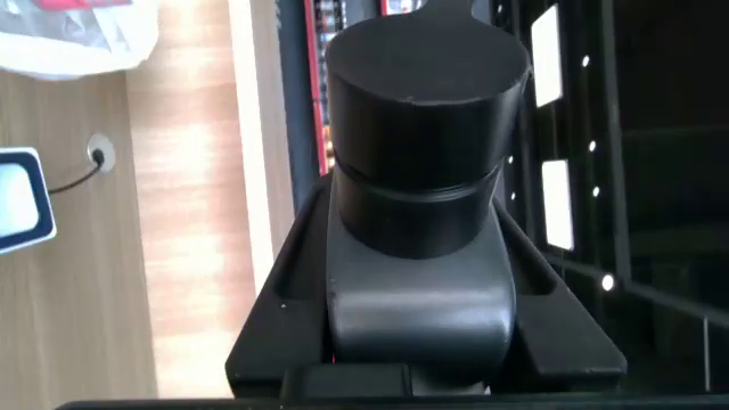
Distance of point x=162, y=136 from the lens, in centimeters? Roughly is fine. Point x=162, y=136 sits about 63 centimeters away.
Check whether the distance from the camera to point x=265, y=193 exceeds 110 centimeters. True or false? false
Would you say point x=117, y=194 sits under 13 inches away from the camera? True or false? false
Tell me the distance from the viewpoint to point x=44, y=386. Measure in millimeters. It's 457 millimeters away.
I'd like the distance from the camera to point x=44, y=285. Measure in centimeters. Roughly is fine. Around 46 centimeters.
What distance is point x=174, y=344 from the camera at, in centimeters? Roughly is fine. I'd estimate 64 centimeters.
